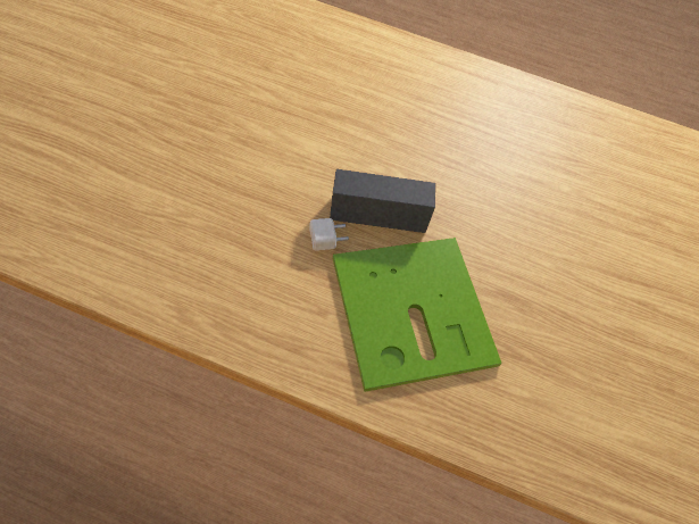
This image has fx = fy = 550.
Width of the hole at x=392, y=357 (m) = 0.027
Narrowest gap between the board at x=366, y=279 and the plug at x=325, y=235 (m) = 0.011
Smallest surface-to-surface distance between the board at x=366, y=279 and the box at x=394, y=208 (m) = 0.018
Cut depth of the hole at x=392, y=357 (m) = 0.005
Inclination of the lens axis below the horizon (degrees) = 58
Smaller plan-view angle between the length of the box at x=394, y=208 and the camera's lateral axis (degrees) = 6
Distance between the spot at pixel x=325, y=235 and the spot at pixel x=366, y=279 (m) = 0.072
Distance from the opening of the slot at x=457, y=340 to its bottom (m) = 0.003
